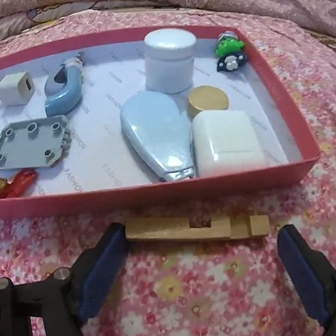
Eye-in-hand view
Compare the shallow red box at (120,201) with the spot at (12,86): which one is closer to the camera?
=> The shallow red box at (120,201)
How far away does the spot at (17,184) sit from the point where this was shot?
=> 5.1 inches
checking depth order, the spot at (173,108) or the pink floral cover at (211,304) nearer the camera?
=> The pink floral cover at (211,304)
